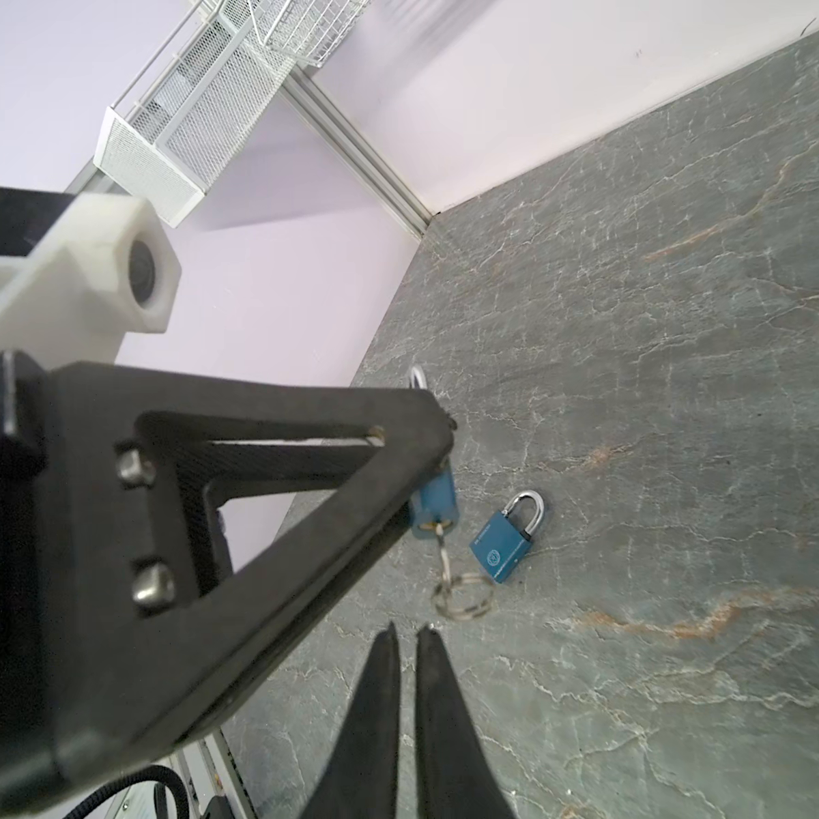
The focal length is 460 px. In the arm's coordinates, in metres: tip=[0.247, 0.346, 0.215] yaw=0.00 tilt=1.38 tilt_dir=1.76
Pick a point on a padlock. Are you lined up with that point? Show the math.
Padlock: at (500, 544)
Where the gripper would land if lowered vertically: (400, 657)
Offset right in the image ~ -0.087 m (measured parallel to the ground, though from here the point appears right of the landing spot)
Offset up in the image ~ 0.138 m
Image right, in the arm's axes = (cos(yaw), sin(yaw)) = (cos(0.00), sin(0.00)) = (1.000, 0.000)
Image up, in the arm's axes = (-sin(yaw), cos(yaw)) = (0.000, 1.000)
Move = offset right * image right + offset up * image up = -0.087 * (1.000, 0.000) + 0.138 * (0.000, 1.000) = (-0.087, 0.138) m
Target = tip + move = (0.247, 0.346) + (-0.087, 0.138) = (0.160, 0.484) m
Distance to move = sqrt((-0.087)**2 + 0.138**2) = 0.163 m
Lined up (within 0.02 m)? 0.163 >= 0.02, so no
